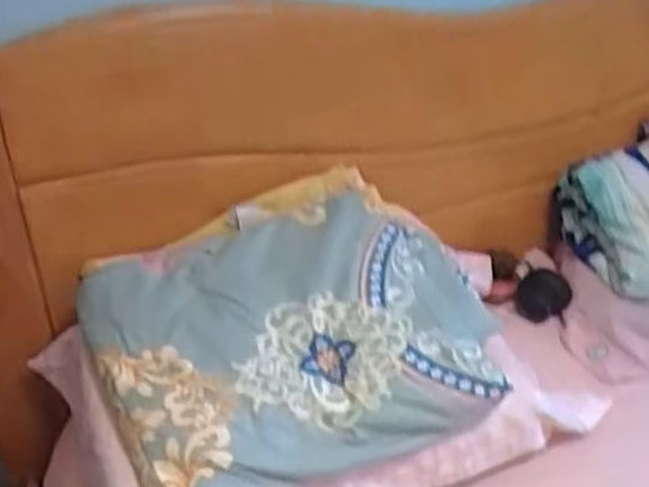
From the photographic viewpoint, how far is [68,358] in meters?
1.172

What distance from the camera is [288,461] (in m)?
0.974

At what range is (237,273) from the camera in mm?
1148

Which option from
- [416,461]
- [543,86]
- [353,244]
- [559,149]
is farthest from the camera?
[559,149]

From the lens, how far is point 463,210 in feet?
4.964

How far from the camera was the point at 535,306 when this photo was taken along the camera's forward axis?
4.559 ft

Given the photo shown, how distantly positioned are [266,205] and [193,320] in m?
0.308

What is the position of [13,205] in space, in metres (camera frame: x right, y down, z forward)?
(-0.408, -0.050, 1.119)

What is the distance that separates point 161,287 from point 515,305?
0.615 metres

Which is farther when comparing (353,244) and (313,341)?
(353,244)

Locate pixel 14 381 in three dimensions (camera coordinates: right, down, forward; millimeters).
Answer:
(-456, 204, 1257)

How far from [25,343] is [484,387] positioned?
0.659 m

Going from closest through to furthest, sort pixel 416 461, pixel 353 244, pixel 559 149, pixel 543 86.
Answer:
pixel 416 461 → pixel 353 244 → pixel 543 86 → pixel 559 149

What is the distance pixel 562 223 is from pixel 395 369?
1.833ft

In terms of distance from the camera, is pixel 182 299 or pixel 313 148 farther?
pixel 313 148

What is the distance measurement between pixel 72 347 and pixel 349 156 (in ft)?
1.632

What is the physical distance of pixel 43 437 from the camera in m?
1.262

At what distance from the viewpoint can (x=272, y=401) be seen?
1.015 meters

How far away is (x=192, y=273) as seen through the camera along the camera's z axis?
1155 millimetres

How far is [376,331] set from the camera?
1.044 m

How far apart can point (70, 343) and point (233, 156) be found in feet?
1.139

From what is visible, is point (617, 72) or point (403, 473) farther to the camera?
point (617, 72)

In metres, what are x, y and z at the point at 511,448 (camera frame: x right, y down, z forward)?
(0.255, 0.280, 1.117)
